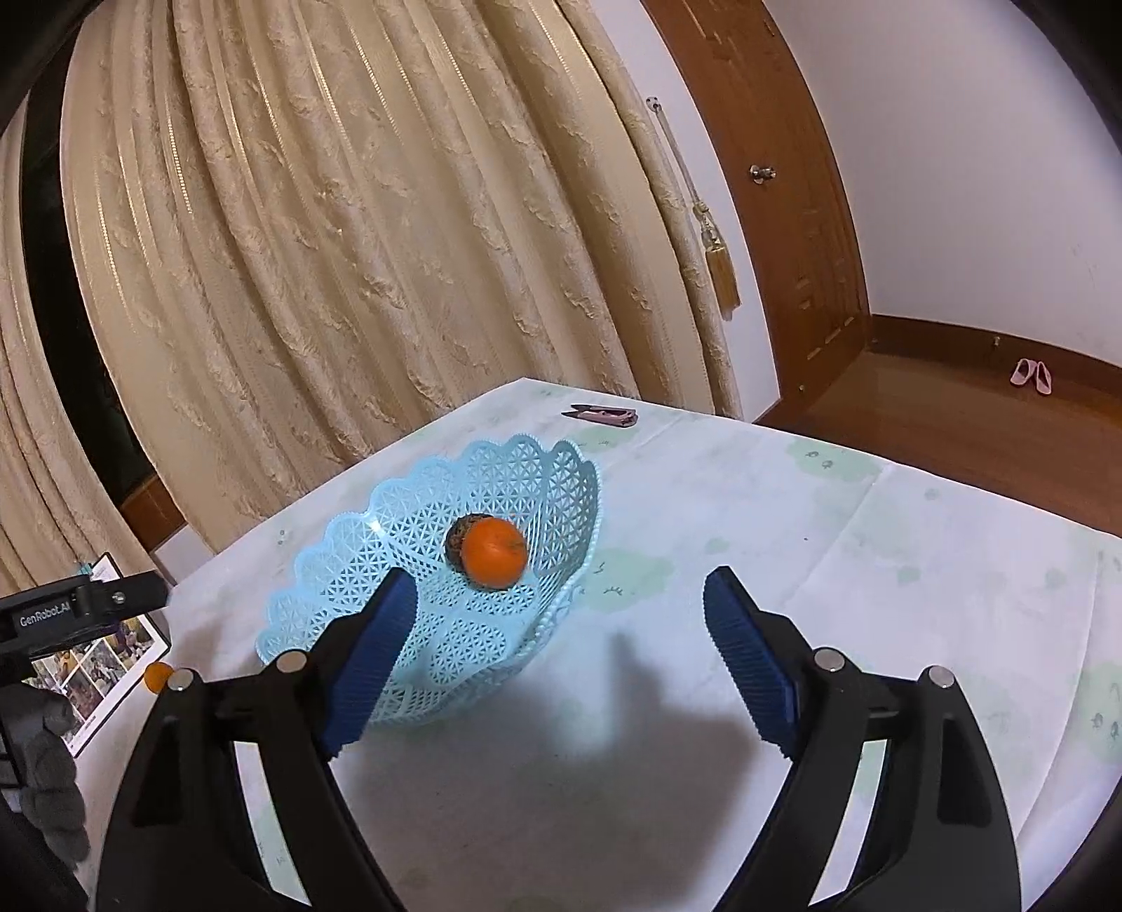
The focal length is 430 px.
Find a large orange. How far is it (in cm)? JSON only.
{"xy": [492, 549], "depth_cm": 22.7}
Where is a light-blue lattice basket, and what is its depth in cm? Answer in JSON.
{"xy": [473, 638], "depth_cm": 21.2}
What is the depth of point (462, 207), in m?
0.676
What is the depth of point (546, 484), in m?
0.262
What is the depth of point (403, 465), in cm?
48.1
